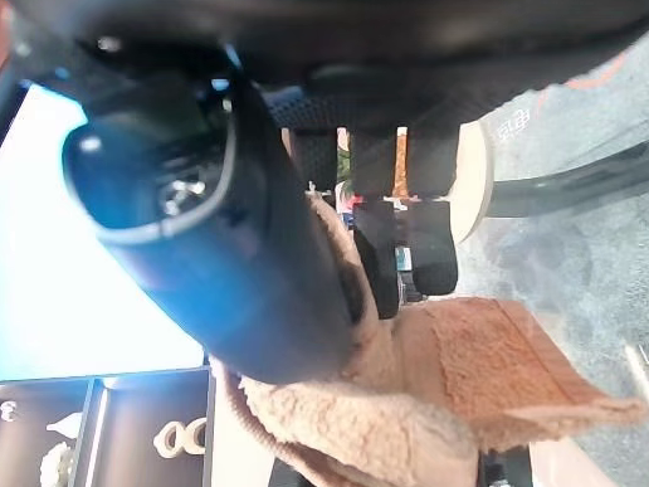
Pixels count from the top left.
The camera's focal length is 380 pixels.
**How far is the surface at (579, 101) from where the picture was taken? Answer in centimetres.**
71.7 cm.

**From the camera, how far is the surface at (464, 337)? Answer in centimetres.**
13.9 cm.

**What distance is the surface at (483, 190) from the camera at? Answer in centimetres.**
44.8 cm.

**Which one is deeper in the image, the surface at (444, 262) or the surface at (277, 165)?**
The surface at (444, 262).

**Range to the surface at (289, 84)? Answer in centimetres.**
6.2 cm.

